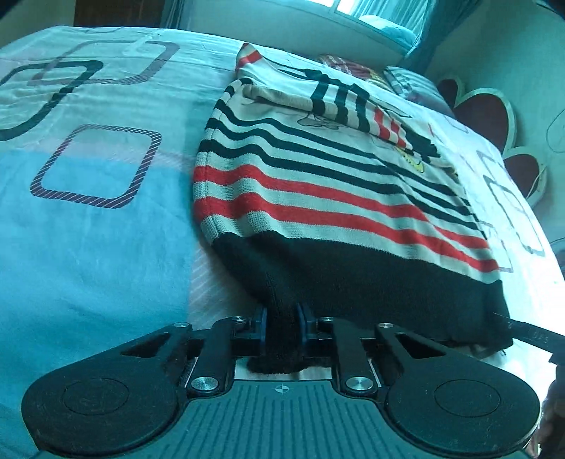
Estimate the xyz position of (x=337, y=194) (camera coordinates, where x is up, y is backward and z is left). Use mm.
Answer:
(48, -250, -53)

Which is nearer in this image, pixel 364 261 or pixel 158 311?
pixel 158 311

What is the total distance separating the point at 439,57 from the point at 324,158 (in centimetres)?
239.1

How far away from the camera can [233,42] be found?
49.5cm

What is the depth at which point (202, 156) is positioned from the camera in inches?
8.41

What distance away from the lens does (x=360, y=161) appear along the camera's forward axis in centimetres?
31.0

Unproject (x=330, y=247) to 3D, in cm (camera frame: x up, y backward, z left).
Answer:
(-0.3, -20.2, -3.7)

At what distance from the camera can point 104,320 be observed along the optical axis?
12.2 cm

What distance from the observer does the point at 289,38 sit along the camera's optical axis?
1.580 metres

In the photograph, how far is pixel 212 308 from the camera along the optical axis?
0.153 m

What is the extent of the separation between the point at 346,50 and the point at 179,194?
7.233 ft

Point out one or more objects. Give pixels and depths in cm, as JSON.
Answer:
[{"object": "patterned bedsheet", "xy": [87, 229], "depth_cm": 14.7}]

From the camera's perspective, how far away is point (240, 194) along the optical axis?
199mm

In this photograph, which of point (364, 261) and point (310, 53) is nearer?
point (364, 261)

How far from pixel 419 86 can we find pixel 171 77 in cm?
180.2

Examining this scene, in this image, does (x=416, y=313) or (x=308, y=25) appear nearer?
(x=416, y=313)

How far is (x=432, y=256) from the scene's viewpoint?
247 millimetres

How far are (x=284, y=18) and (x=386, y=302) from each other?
2146 mm
